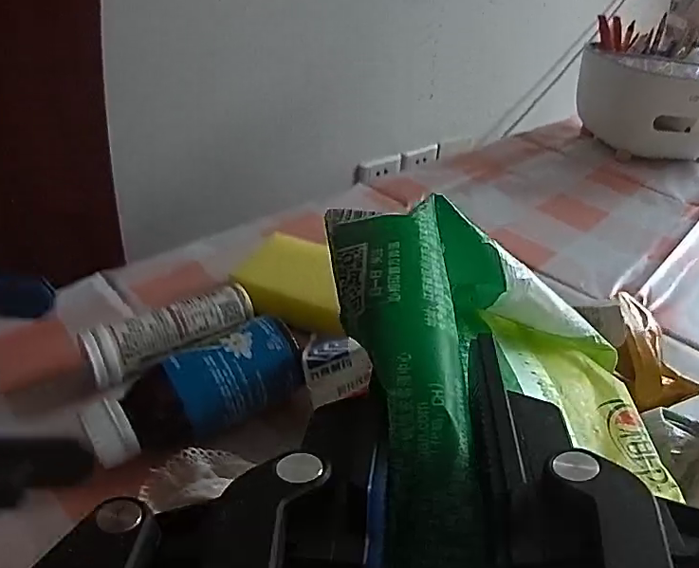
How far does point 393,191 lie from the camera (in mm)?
532

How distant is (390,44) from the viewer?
767 mm

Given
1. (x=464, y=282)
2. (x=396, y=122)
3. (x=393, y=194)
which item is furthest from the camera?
(x=396, y=122)

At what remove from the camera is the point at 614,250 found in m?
0.462

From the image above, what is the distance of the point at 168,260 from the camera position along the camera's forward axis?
0.422 metres

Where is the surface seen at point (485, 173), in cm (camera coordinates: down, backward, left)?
(-11.3, -57.7, -13.8)

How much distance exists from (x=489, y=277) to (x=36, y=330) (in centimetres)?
31.6

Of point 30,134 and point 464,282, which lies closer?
point 464,282

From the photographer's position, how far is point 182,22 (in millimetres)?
563

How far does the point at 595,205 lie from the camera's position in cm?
53.4

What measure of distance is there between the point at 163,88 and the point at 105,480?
45.6cm

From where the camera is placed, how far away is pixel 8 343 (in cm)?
33.1

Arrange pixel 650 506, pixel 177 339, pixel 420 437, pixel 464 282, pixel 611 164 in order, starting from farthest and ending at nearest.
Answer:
pixel 611 164, pixel 177 339, pixel 464 282, pixel 420 437, pixel 650 506

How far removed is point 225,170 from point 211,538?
662 millimetres

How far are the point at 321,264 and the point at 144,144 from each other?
1.121 feet

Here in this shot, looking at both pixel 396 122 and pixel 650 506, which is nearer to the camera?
pixel 650 506

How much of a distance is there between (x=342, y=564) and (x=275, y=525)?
0.010 metres

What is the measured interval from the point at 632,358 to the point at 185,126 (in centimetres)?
52.8

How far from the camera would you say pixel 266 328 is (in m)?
0.298

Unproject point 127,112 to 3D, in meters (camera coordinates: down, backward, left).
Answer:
(-0.175, -0.575, 0.242)

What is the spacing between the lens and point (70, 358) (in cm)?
32.8

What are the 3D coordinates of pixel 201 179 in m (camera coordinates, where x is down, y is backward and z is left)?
(-0.121, -0.680, 0.180)

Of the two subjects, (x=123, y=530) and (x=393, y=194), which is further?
(x=393, y=194)
